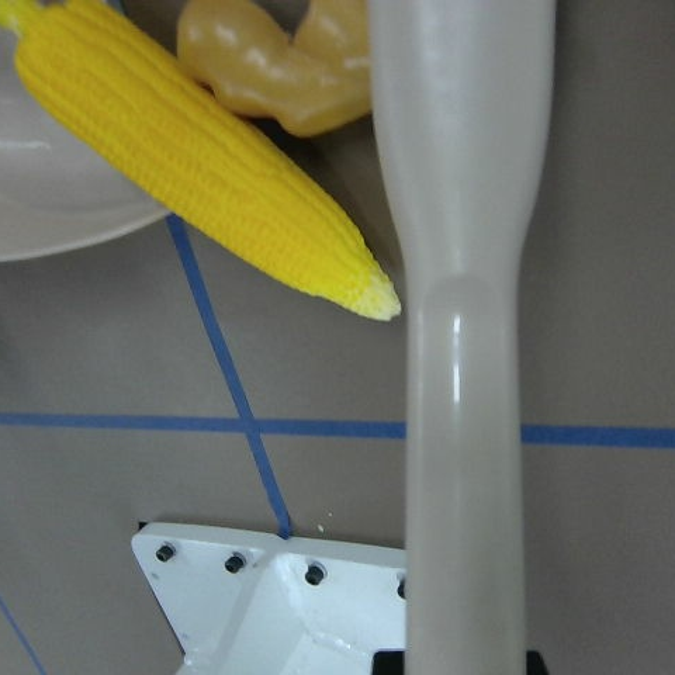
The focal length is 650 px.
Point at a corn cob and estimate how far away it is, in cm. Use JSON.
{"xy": [111, 85], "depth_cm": 23.1}
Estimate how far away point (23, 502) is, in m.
0.516
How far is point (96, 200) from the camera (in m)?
0.317
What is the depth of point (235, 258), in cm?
31.8
